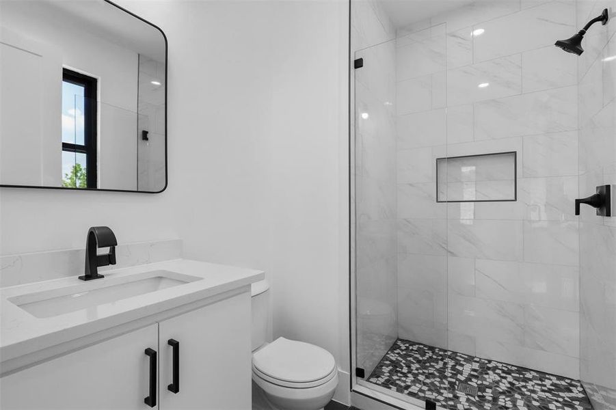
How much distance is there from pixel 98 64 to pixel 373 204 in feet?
5.07

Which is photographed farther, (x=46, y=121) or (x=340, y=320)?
(x=340, y=320)

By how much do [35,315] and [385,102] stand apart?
192 centimetres

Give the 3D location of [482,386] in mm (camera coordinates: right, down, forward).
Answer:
(1042, 1085, 1857)

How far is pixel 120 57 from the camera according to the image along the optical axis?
4.35 feet

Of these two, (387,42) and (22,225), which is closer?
(22,225)

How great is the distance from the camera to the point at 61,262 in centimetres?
112

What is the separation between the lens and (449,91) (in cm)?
190

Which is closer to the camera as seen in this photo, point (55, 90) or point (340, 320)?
point (55, 90)

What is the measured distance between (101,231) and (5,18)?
2.47 ft

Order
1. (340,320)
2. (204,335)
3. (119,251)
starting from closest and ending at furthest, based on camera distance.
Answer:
(204,335)
(119,251)
(340,320)

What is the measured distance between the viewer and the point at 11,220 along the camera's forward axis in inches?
40.5

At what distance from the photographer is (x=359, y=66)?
1899mm

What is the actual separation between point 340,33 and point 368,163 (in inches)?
31.6

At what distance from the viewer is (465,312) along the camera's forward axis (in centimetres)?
212

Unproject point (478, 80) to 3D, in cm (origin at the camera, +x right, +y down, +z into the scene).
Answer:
(113, -83, 206)

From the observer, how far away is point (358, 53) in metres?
1.91

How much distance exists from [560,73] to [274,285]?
226 centimetres

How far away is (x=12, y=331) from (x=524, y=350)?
257 centimetres

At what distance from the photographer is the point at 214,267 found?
1.33 meters

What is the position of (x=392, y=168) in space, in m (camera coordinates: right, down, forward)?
(0.54, -0.23, 1.99)

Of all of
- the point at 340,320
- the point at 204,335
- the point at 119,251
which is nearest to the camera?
the point at 204,335

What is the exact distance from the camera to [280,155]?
2090mm
